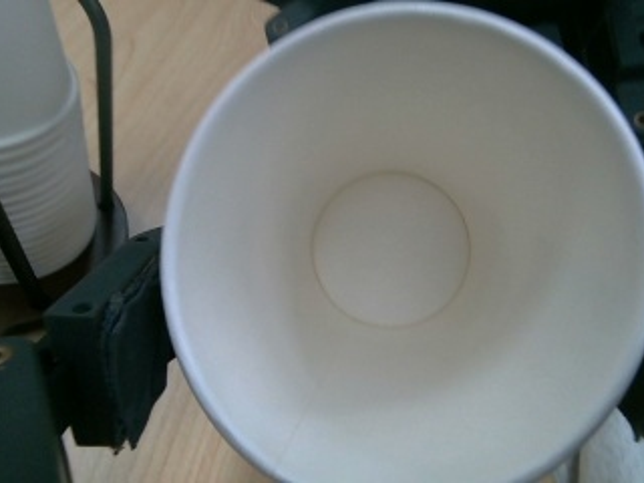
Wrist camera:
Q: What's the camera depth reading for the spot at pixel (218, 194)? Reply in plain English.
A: It's 7.6 centimeters away.
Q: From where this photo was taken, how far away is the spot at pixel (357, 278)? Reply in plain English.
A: That's 12.2 centimeters.
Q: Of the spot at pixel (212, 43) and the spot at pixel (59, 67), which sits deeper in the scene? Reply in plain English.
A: My answer is the spot at pixel (212, 43).
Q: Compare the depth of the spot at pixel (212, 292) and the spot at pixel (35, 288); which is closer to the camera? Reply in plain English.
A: The spot at pixel (212, 292), by the look of it.
